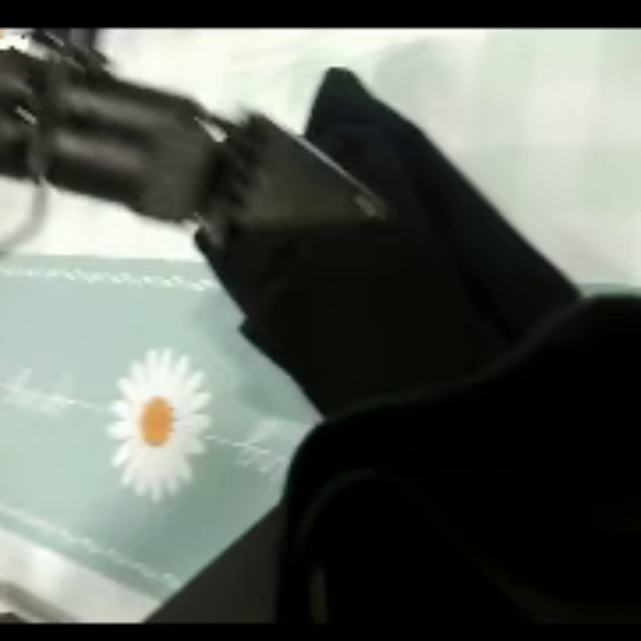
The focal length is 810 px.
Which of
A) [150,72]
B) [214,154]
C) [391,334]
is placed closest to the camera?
[214,154]

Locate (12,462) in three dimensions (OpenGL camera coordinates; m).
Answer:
(-0.290, -0.133, -0.747)

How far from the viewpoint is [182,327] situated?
0.642 metres

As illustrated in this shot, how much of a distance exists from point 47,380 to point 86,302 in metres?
0.084

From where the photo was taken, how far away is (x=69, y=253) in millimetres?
753

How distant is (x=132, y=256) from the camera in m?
0.696

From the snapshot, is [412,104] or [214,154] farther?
[412,104]

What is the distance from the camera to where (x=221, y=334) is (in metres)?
0.615

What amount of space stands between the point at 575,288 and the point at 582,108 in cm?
10.6

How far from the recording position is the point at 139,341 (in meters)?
0.671

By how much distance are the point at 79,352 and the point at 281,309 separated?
242 mm

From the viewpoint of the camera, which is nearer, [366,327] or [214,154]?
[214,154]

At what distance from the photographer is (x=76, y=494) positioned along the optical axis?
68.3 centimetres

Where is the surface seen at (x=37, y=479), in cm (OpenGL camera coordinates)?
(-25.6, -14.4, -71.9)

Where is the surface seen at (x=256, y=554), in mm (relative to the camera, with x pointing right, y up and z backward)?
(-13, -46, -157)

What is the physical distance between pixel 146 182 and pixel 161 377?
294mm

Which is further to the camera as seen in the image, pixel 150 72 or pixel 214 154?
pixel 150 72

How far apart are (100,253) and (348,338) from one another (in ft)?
0.968

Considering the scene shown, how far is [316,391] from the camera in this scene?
21.37 inches

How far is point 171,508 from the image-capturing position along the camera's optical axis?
60.9 cm

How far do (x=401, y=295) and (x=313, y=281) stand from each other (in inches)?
2.74

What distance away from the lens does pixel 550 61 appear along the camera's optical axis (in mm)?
496

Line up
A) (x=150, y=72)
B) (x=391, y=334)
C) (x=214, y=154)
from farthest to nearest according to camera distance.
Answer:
(x=150, y=72)
(x=391, y=334)
(x=214, y=154)
